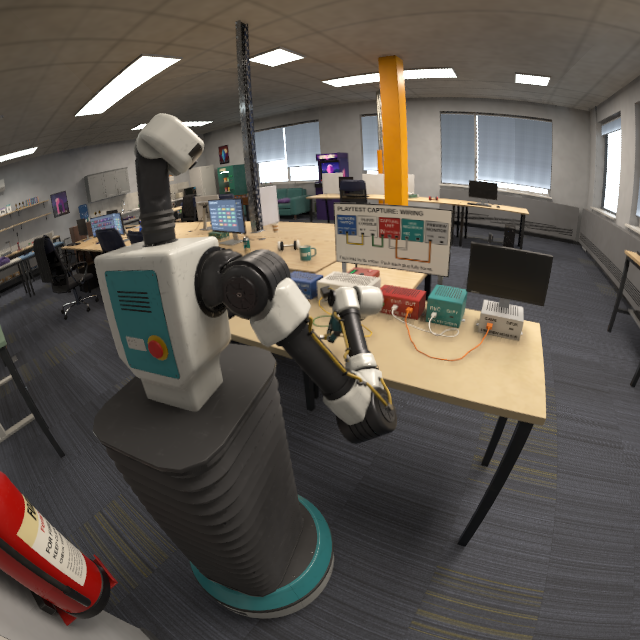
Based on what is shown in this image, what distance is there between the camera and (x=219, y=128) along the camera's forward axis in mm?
9333

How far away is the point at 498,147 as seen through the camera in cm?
589.9

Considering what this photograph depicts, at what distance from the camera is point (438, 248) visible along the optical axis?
3.918 feet

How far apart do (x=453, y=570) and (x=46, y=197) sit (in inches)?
396.98

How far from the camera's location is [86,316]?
355.7 cm

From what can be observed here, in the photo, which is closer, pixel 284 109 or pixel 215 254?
pixel 215 254

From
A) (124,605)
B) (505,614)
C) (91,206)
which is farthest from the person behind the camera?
(91,206)

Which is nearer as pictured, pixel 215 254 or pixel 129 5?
pixel 215 254

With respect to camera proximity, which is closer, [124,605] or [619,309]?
[124,605]

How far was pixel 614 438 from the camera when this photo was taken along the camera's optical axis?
4.471 feet

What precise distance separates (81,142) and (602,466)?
1044.5cm

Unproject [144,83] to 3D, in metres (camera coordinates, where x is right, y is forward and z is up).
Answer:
(-2.609, 3.484, 3.516)

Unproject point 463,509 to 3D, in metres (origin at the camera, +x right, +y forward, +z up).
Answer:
(0.664, 1.242, -0.877)

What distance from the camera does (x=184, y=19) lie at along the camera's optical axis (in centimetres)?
197.7

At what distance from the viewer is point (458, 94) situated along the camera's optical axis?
5.494 m

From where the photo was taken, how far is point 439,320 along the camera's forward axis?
1144 mm

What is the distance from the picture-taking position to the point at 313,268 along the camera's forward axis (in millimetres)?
2051

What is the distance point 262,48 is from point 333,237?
2872 millimetres

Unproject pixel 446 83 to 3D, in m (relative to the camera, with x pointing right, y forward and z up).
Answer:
(2.398, 4.760, 4.484)

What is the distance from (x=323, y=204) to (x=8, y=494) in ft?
27.466

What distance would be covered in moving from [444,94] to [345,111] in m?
2.657

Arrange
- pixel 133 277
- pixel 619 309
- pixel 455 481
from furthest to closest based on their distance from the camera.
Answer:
pixel 619 309
pixel 455 481
pixel 133 277

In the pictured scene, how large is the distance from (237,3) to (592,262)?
660.2cm
